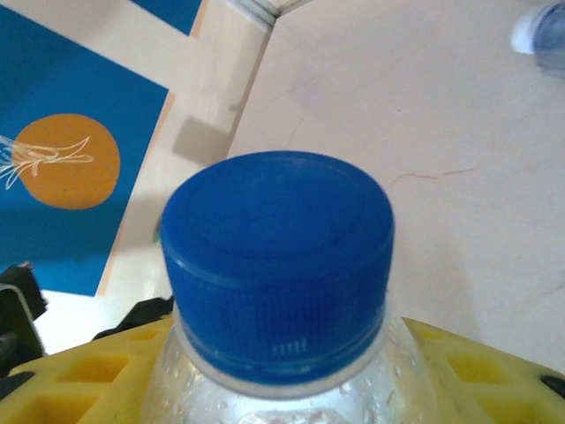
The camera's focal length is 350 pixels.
From this vantage point, how far off is the surface at [16, 161]?
(a) 483.7 cm
(b) 232.3 cm
(c) 53.6 cm
(d) 111.5 cm
c

So how much further back is the surface at [89, 117] than the surface at [551, 126], then?
(a) 33.4 cm
(b) 18.3 cm
a

i need the depth for the surface at [214, 183]
(a) 5.3 cm
(b) 7.5 cm
(c) 3.7 cm
b

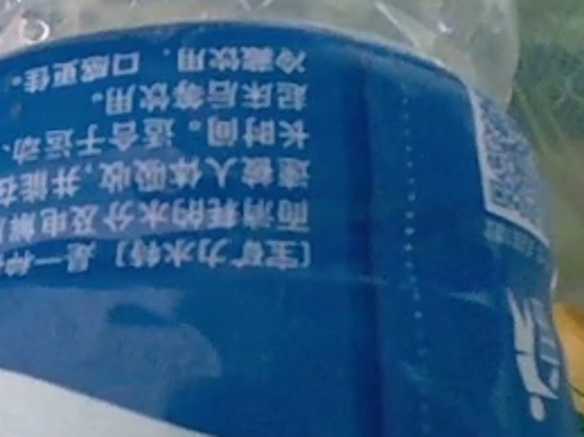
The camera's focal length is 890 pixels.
From this vantage point, how far off is the surface at [43, 420]?
(a) 5.5 cm
(b) 2.6 cm
a

i need the depth for the surface at [397, 188]
(a) 6.5 cm
(b) 10.6 cm
a

